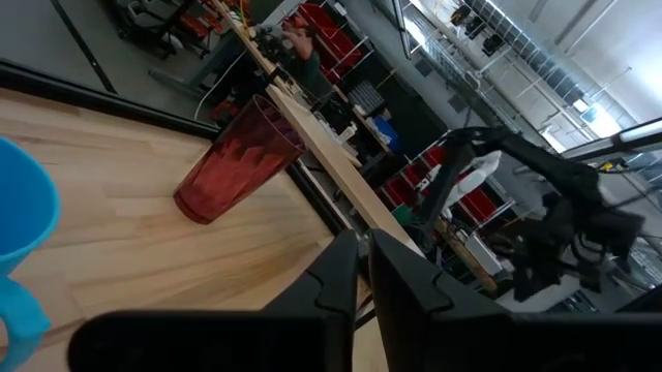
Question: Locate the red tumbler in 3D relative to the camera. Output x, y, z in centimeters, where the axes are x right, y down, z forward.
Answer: (-8.3, -4.8, 37.5)

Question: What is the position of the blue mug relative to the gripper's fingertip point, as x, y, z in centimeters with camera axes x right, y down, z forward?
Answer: (-17.1, -1.6, 6.6)

